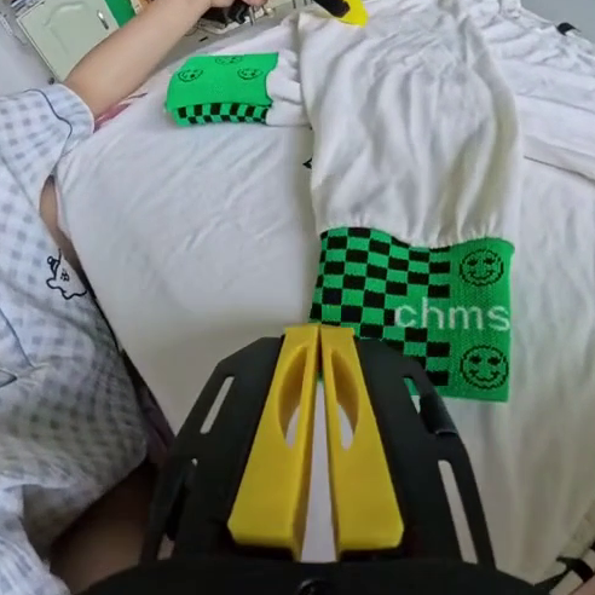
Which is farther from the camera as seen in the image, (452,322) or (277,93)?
(277,93)

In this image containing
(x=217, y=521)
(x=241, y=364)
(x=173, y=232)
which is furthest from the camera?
(x=173, y=232)

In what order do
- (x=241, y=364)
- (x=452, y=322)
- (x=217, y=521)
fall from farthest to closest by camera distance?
(x=452, y=322), (x=241, y=364), (x=217, y=521)

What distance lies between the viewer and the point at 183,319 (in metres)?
0.230

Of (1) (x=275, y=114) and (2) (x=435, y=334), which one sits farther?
(1) (x=275, y=114)

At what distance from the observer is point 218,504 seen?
6.0 centimetres

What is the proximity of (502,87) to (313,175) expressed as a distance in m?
0.224

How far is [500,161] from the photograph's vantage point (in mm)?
224

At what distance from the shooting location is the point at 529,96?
258 millimetres

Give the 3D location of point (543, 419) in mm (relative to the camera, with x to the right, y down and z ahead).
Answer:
(139, 65, 153)

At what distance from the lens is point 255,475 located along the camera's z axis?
6.7 cm

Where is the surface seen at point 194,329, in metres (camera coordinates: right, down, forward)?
(-0.070, 0.020, 0.224)

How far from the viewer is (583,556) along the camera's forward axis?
117mm

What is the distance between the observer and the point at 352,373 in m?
0.094

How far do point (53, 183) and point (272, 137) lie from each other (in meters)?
0.286

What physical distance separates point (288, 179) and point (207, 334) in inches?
5.15

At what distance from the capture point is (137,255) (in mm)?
263

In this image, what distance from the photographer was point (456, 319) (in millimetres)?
177

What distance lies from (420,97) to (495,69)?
124 mm

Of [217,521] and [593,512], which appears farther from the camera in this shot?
[593,512]

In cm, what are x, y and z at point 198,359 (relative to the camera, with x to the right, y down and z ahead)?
(-6.5, 3.9, 21.5)

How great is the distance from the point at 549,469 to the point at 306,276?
190mm

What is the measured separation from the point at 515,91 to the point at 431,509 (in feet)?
1.224
